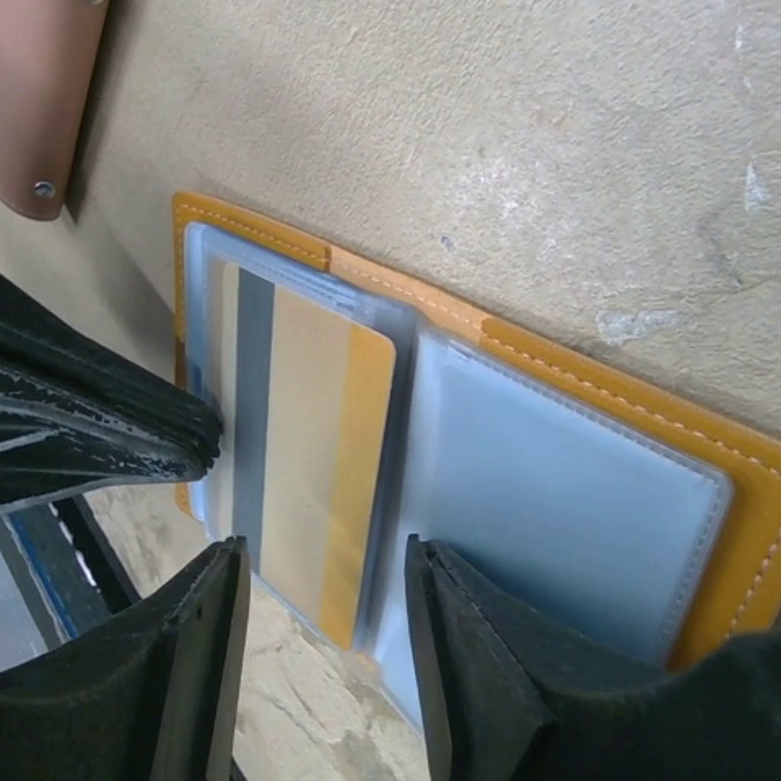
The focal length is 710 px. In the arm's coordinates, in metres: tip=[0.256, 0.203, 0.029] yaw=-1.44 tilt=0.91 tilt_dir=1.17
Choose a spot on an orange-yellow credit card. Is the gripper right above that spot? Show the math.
Orange-yellow credit card: pixel (311, 458)
Going straight down, the gripper lands at: (380, 545)
Gap right in the image ≈ -0.020 m
Gap up in the image ≈ 0.016 m
Image right, in the arm's axes = (cos(yaw), sin(yaw)) = (cos(-1.44), sin(-1.44)) = (0.130, -0.991)
Image up, in the arm's axes = (-sin(yaw), cos(yaw)) = (0.991, 0.130)
Move = gap right × image right + gap up × image up = -0.020 × (0.130, -0.991) + 0.016 × (0.991, 0.130) = (0.013, 0.022) m
New position = tip + move = (0.256, 0.203) + (0.013, 0.022) = (0.269, 0.225) m
Distance to move = √(0.013² + 0.022²) = 0.026 m
Lined up (within 0.02 m)? 0.026 ≥ 0.02, so no
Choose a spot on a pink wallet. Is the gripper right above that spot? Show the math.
Pink wallet: pixel (26, 98)
Going straight down, the gripper lands at: (380, 545)
Gap right in the image ≈ -0.135 m
Gap up in the image ≈ 0.099 m
Image right, in the arm's axes = (cos(yaw), sin(yaw)) = (cos(-1.44), sin(-1.44)) = (0.130, -0.991)
Image up, in the arm's axes = (-sin(yaw), cos(yaw)) = (0.991, 0.130)
Move = gap right × image right + gap up × image up = -0.135 × (0.130, -0.991) + 0.099 × (0.991, 0.130) = (0.081, 0.147) m
New position = tip + move = (0.256, 0.203) + (0.081, 0.147) = (0.337, 0.350) m
Distance to move = √(0.081² + 0.147²) = 0.168 m
Lined up (within 0.02 m)? 0.168 ≥ 0.02, so no
